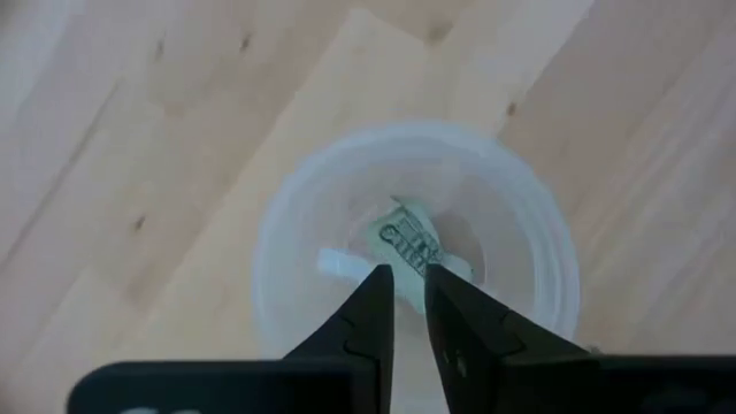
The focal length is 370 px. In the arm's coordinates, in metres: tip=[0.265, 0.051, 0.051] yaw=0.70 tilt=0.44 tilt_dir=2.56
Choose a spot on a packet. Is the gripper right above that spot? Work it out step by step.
Packet: pixel (409, 239)
Spot straight below the gripper: (411, 263)
Offset right in the picture ~ -0.001 m
Offset up in the picture ~ 0.010 m
Picture right, in the arm's axes = (cos(yaw), sin(yaw)) = (cos(0.70), sin(0.70)) = (0.765, 0.644)
Picture up, in the arm's axes = (-sin(yaw), cos(yaw)) = (-0.644, 0.765)
Move = offset right * picture right + offset up * picture up = -0.001 * (0.765, 0.644) + 0.010 * (-0.644, 0.765) = (-0.007, 0.007) m
Goal = tip + move = (0.265, 0.051) + (-0.007, 0.007) = (0.258, 0.058) m
Length of the move = sqrt((-0.007)**2 + 0.007**2) = 0.010 m
Lined up (within 0.02 m)? 0.010 < 0.02, so yes
